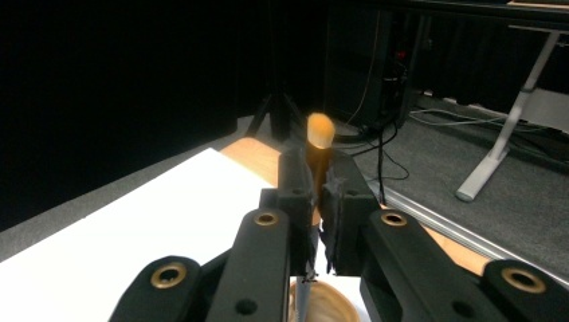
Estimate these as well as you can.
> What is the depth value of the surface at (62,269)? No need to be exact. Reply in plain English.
Relative to the camera, the surface at (62,269) sits at a depth of 39 cm.
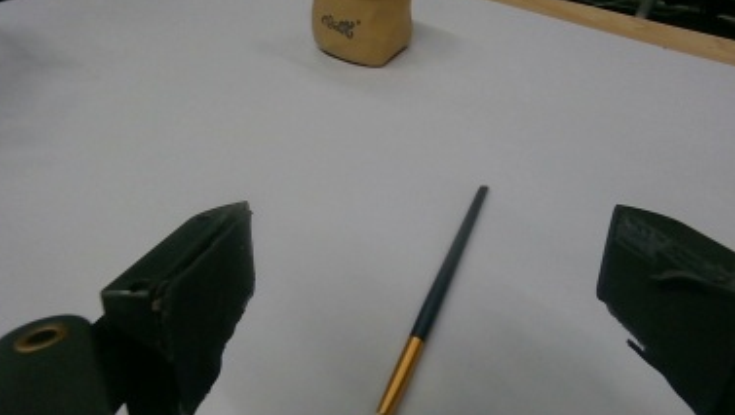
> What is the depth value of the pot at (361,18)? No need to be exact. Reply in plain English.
Relative to the camera, the pot at (361,18) sits at a depth of 32 cm.
